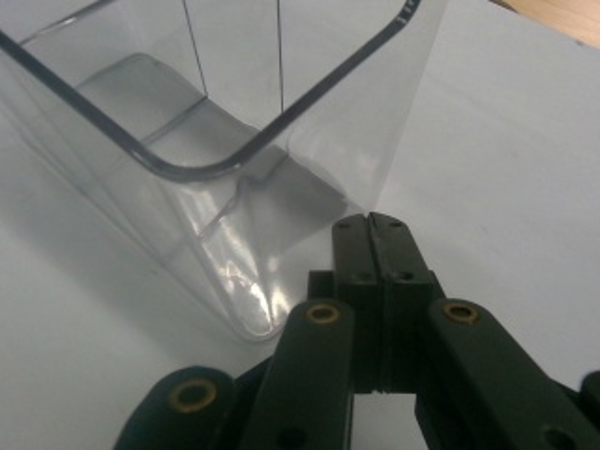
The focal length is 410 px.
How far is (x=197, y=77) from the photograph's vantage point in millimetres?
180

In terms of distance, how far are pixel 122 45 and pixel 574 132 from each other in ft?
0.654

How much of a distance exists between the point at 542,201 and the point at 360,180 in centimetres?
7.1

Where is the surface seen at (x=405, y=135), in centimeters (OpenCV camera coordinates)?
(4.3, -3.6, 16.3)

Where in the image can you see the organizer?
(214, 169)

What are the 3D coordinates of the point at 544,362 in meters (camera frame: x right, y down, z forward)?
(0.076, 0.043, 0.121)

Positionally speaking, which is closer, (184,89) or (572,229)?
(572,229)

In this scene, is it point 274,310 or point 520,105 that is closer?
point 274,310

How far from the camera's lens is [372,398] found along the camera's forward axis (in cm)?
11.5

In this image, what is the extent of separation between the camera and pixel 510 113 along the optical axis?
0.170m

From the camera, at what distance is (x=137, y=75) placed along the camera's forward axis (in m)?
0.180

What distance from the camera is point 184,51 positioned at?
0.185 meters

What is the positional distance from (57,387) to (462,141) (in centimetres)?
16.2

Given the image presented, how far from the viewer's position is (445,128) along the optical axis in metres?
0.165

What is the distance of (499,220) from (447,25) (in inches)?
4.33

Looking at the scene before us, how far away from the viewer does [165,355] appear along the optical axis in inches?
4.80

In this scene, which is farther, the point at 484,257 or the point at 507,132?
the point at 507,132

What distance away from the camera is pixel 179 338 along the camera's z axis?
12.4 cm
